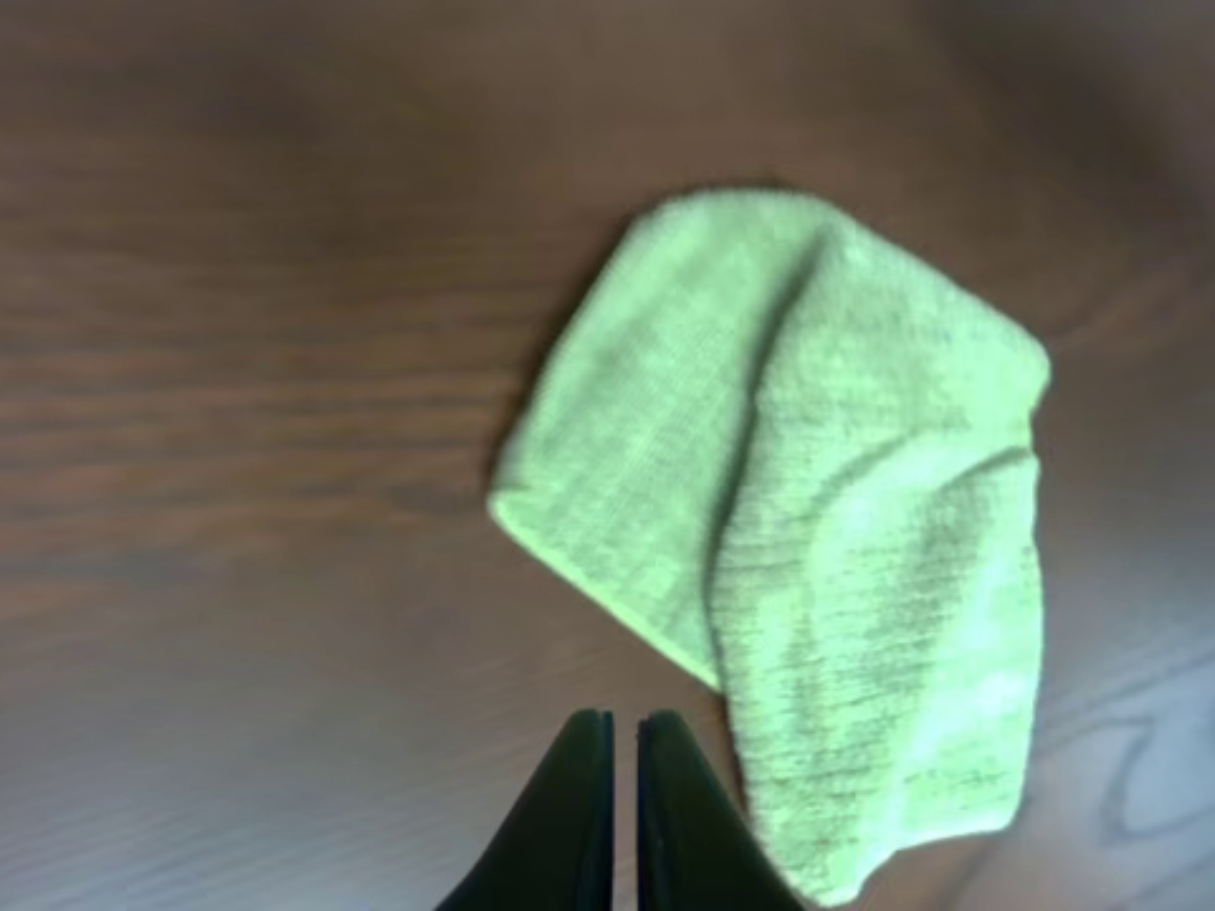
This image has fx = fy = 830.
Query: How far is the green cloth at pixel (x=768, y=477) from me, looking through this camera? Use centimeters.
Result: roughly 29.7 cm
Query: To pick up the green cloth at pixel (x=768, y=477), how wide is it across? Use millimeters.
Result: roughly 267 mm
